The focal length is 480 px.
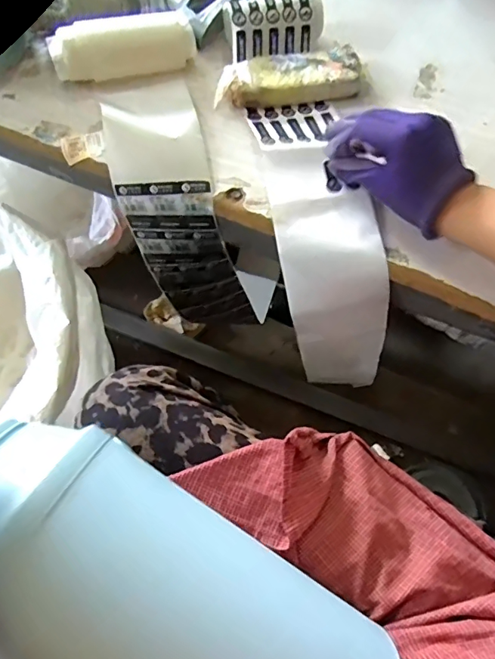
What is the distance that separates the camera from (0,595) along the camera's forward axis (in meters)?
0.26

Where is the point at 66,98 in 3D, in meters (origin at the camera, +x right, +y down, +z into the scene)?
(-0.196, -0.248, 0.526)

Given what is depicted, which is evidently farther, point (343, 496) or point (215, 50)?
point (215, 50)

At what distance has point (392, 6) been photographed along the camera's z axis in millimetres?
612

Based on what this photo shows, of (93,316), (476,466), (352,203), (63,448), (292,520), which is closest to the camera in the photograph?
(63,448)

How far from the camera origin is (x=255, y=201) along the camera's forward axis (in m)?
0.48

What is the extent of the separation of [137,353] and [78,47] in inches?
22.05

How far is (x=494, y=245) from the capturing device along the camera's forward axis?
40.7cm

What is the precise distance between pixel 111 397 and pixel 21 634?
0.613 ft

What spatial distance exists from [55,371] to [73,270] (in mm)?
143

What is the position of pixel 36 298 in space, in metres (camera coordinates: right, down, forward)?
(-0.228, -0.033, 0.523)

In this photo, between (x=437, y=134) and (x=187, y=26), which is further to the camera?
(x=187, y=26)

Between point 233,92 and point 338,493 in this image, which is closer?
point 338,493

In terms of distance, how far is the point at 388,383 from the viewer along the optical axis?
35.41 inches

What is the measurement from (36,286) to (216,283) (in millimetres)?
207

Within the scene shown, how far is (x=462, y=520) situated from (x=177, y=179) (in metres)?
0.42

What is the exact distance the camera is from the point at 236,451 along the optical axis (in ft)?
1.32

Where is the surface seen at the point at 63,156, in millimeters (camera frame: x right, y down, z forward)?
(-188, -178, 499)

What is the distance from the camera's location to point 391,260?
1.516 feet

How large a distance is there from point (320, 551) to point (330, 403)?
0.48 metres

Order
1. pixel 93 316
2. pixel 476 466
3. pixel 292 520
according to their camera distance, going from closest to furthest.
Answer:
1. pixel 292 520
2. pixel 93 316
3. pixel 476 466

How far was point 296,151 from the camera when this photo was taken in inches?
18.97

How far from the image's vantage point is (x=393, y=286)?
1.550 ft
